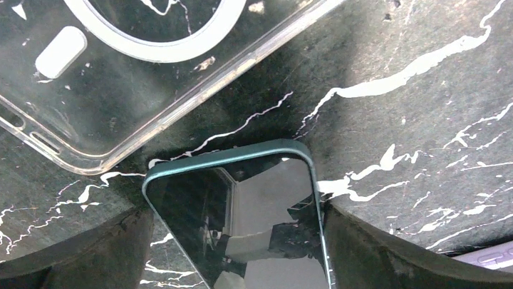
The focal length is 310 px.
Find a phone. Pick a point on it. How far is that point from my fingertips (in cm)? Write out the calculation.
Where the fingertips would meet: pixel (236, 211), depth ≈ 14.9 cm
Phone: pixel (233, 199), depth ≈ 13.2 cm
Ahead = object depth - fingertip depth = 13.2 - 14.9 = -1.7 cm
Right of the fingertips ≈ -0.1 cm
Down from the fingertips ≈ -0.7 cm
Straight-line distance = sqrt(ahead^2 + right^2 + down^2) = sqrt((-1.7)^2 + (-0.1)^2 + (-0.7)^2) = 1.8 cm
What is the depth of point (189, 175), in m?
0.123
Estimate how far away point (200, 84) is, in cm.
10.4
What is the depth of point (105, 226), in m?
0.110
